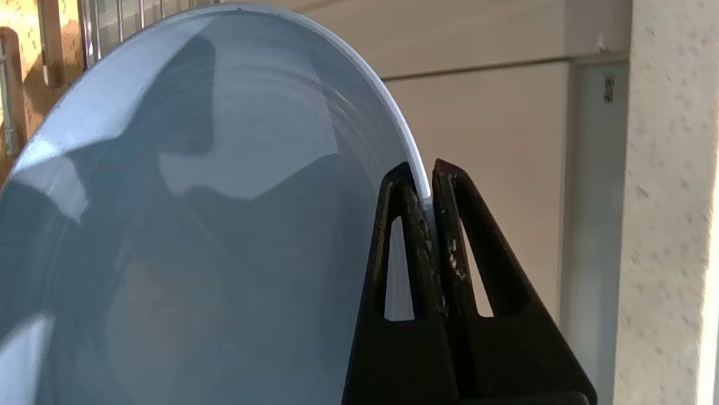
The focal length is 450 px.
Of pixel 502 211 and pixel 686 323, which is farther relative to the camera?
pixel 502 211

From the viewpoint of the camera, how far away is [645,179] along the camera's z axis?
21.0 cm

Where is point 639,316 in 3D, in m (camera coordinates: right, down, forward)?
(0.143, 0.058, 0.220)

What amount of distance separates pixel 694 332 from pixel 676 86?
11.6cm

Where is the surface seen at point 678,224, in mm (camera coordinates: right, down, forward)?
(151, 11, 203)

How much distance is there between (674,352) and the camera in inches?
8.30

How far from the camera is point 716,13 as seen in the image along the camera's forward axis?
0.601 feet

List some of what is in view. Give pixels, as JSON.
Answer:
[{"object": "light-blue plate", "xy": [173, 218]}]

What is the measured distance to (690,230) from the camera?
0.199m

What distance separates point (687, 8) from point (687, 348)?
0.524 feet

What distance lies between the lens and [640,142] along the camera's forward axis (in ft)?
0.688

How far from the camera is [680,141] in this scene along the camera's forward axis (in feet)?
0.650

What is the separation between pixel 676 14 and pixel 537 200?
0.125m

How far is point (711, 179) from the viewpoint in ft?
0.626

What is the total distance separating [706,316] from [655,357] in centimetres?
3.3

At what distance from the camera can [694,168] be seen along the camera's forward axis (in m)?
0.195
